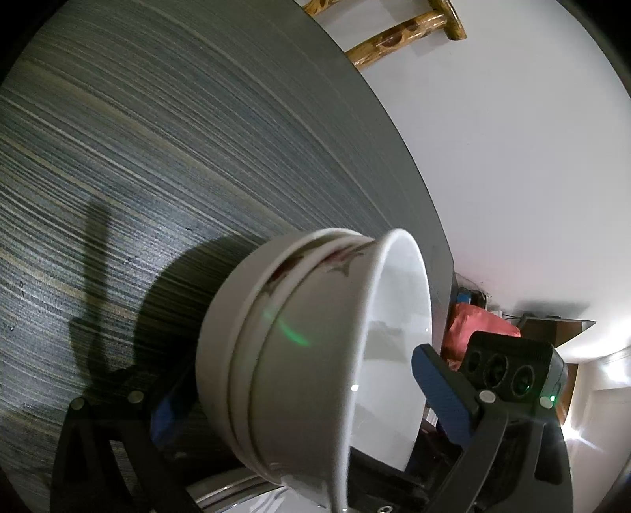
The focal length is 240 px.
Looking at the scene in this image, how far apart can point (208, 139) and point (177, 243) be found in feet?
0.184

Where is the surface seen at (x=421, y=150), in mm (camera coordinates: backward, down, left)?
(-524, -311, -283)

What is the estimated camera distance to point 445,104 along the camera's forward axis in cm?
36.1

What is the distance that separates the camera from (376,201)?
236mm

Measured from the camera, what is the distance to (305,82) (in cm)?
15.2

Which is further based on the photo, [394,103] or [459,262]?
[459,262]

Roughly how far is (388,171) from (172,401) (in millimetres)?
294

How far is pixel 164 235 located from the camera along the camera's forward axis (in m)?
0.093

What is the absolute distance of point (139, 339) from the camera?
84 mm

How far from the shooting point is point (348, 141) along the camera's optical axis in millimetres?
198

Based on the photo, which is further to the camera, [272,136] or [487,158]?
[487,158]

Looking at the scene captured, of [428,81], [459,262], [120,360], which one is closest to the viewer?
[120,360]

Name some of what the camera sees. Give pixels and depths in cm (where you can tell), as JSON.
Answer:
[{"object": "red cloth", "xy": [473, 327]}, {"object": "grey striped table", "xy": [157, 157], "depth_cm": 8.5}]

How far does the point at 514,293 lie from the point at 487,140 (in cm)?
103.1

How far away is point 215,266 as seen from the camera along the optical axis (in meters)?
0.114

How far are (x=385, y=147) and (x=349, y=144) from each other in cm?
8.8

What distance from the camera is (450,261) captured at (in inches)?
23.07

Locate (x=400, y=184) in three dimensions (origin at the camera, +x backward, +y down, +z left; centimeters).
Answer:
(-29.4, -11.5, -11.9)
